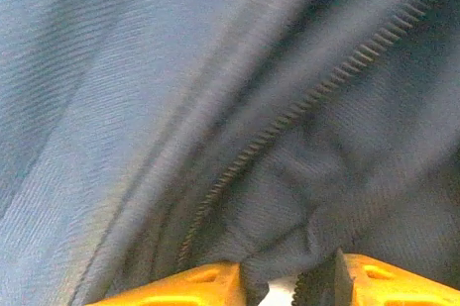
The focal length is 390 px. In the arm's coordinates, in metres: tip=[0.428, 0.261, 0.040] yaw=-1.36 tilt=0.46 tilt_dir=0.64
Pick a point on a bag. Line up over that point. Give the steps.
Bag: at (149, 160)
Going straight down, the gripper lands at: (292, 273)
Error right in the image: about -0.020 m
Error up in the image: about 0.031 m
Image right, in the arm's axes = (cos(yaw), sin(yaw)) = (cos(-1.36), sin(-1.36)) = (0.209, -0.978)
Image up, in the arm's axes = (-sin(yaw), cos(yaw)) = (0.978, 0.209)
Move = error right * image right + error up * image up = -0.020 * (0.209, -0.978) + 0.031 * (0.978, 0.209) = (0.026, 0.026) m
Goal = tip + move = (0.428, 0.261) + (0.026, 0.026) = (0.454, 0.287) m
Distance to move = sqrt(0.026^2 + 0.026^2) = 0.037 m
Already lined up (within 0.02 m)? 0.037 >= 0.02, so no
